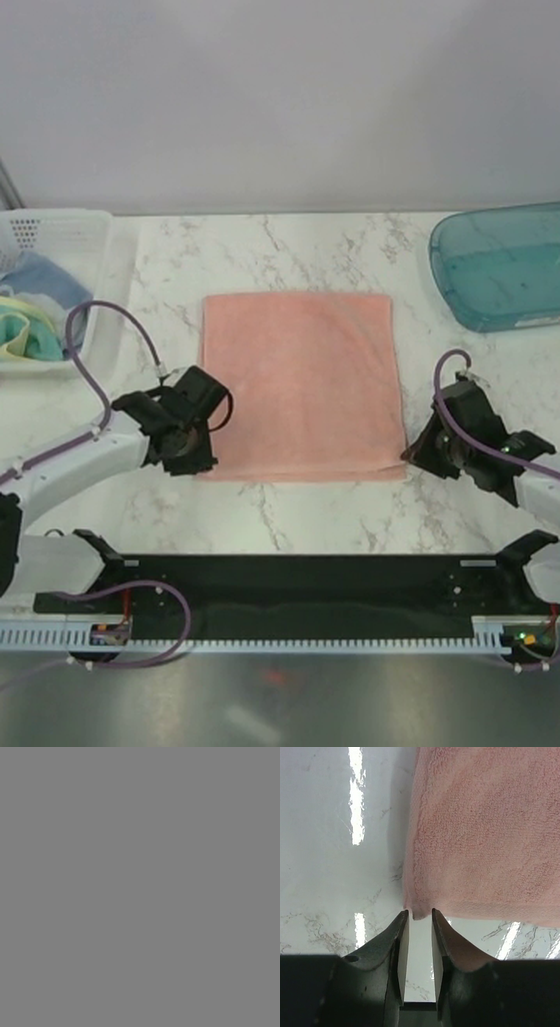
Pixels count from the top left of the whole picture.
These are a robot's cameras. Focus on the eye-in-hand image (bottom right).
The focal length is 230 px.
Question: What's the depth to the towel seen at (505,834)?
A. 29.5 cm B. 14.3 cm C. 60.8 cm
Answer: B

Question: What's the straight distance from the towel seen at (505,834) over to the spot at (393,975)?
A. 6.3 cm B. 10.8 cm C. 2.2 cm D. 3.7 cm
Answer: B

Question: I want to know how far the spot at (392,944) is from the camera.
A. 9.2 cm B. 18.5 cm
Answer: A

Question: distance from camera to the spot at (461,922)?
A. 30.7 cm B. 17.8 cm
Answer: B

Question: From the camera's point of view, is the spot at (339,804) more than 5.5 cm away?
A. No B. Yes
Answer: B

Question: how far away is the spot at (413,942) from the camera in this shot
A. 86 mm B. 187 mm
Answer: B

